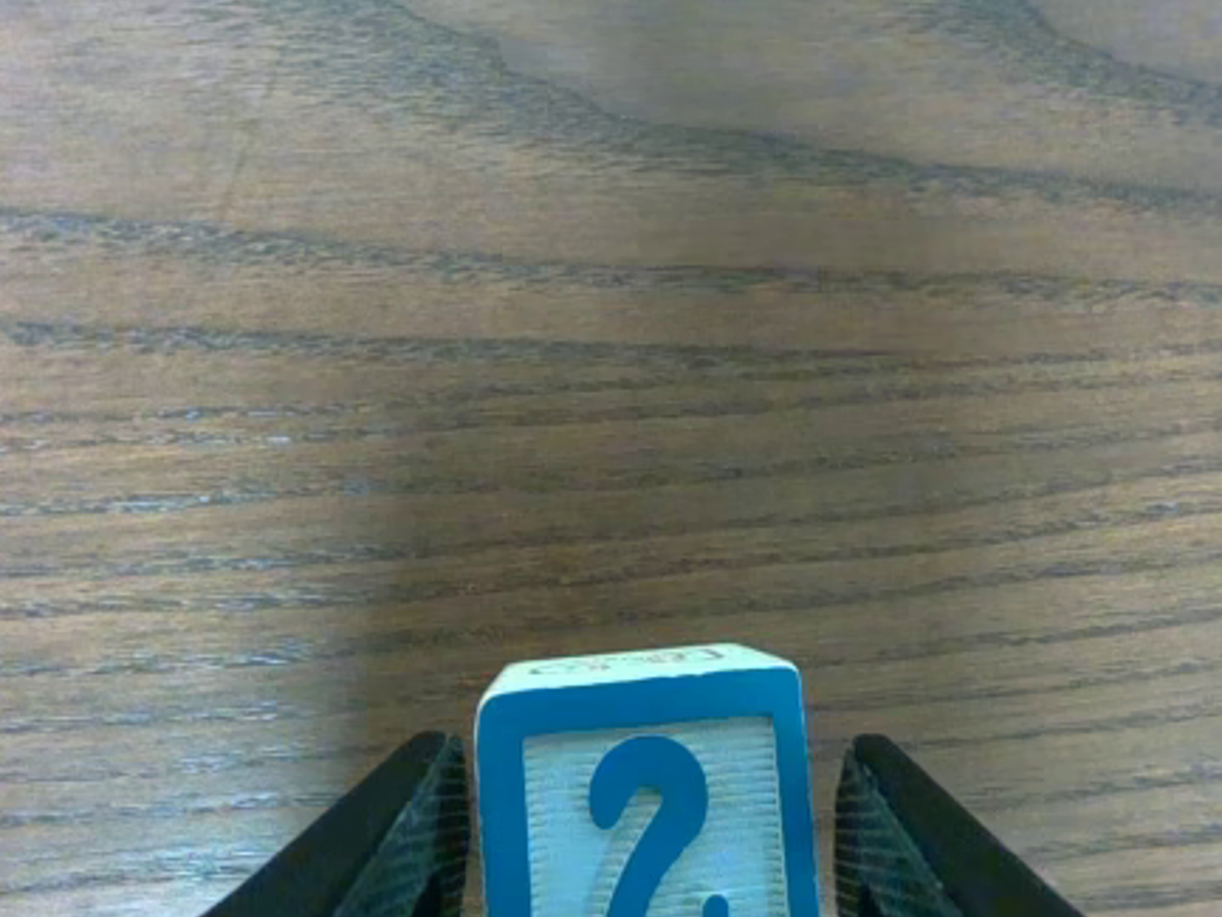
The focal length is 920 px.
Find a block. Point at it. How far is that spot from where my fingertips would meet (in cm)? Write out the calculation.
Where the fingertips would meet: at (636, 784), depth ≈ 9.5 cm
Block: at (642, 743), depth ≈ 8.0 cm
Forward = object depth − fingertip depth = 8.0 − 9.5 = -1.5 cm
Right of the fingertips ≈ 0.1 cm
Down from the fingertips ≈ -0.9 cm
Straight-line distance = √(forward² + right² + down²) = √((-1.5)² + 0.1² + (-0.9)²) = 1.8 cm
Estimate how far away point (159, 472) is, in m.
0.111
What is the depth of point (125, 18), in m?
0.119
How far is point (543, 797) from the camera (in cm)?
7.9
